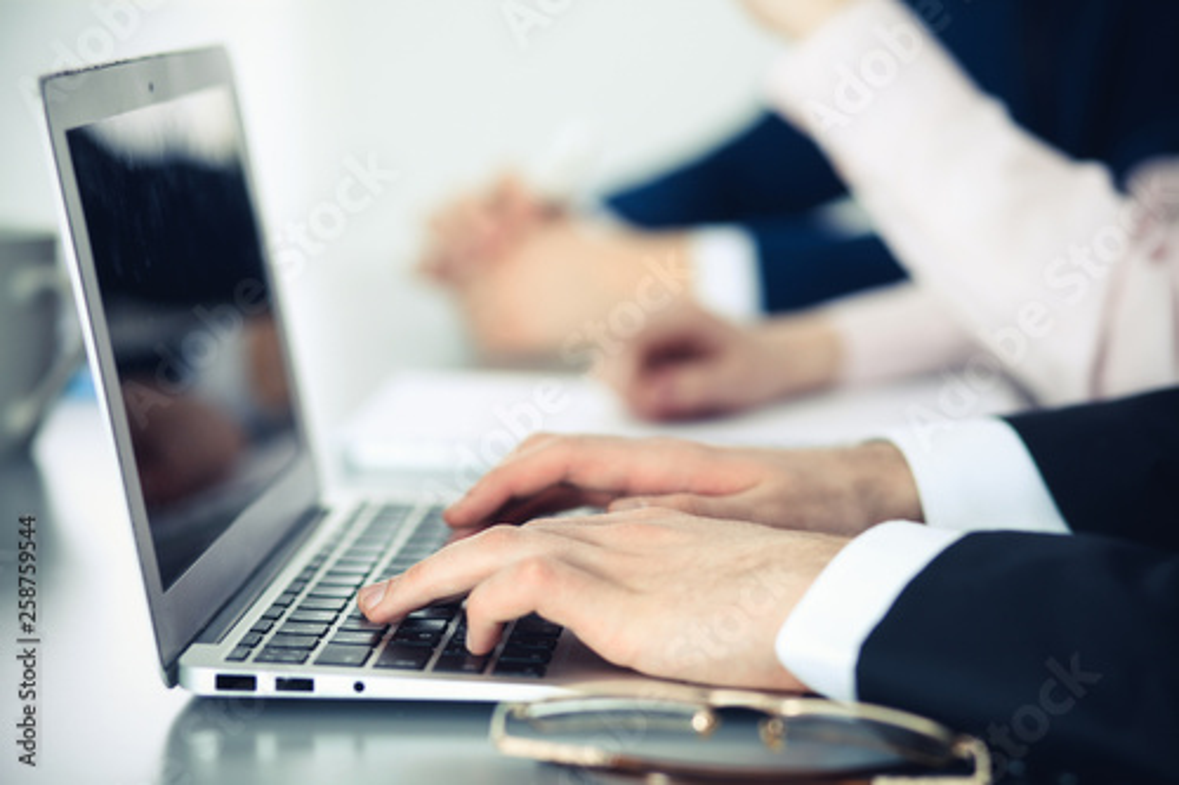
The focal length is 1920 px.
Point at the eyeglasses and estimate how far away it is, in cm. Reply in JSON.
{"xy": [736, 739], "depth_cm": 58.9}
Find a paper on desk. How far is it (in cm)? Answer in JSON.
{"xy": [590, 409], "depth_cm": 104.8}
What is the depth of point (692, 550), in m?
0.662
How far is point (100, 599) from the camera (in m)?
0.768
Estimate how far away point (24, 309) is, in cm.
93.5
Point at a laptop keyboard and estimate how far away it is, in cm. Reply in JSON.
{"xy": [366, 642], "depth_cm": 65.2}
